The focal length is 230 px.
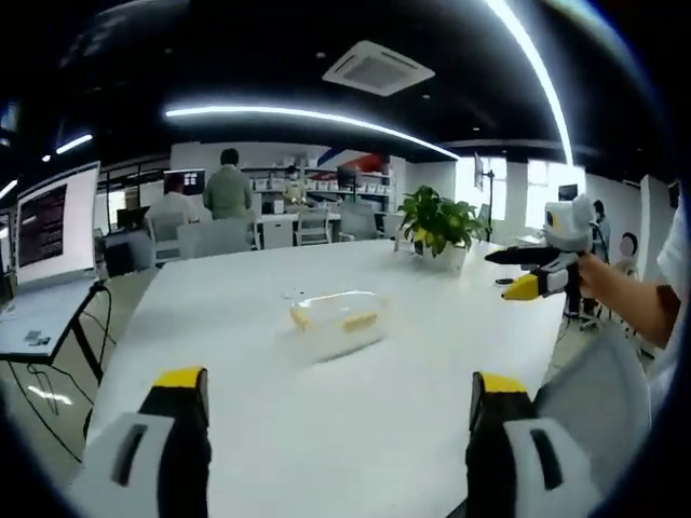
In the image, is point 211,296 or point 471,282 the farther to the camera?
point 471,282

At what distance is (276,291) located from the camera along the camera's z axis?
64.3cm

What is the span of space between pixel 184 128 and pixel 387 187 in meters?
6.211

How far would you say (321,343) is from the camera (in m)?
0.361

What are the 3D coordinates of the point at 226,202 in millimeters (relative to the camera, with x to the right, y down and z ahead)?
(-1289, -732, 2248)

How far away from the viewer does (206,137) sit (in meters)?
4.284

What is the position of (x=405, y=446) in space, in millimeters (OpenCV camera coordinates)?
(77, 214, 203)

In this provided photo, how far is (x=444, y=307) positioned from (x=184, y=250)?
132.8 cm

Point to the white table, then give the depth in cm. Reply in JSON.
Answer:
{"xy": [270, 410], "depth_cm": 25.3}

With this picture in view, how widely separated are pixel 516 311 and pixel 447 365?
380 mm

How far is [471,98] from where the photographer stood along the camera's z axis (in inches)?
97.82

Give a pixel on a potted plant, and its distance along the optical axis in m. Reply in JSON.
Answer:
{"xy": [441, 225], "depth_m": 0.801}

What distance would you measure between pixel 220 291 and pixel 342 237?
1.934 metres

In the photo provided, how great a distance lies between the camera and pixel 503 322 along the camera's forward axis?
0.473 meters

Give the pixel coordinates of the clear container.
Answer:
[336,321]

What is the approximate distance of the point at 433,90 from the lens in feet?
8.431

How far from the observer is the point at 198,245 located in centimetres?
117.0

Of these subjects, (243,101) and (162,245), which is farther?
(243,101)

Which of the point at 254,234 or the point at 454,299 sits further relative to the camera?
the point at 254,234

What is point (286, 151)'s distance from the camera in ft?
17.993
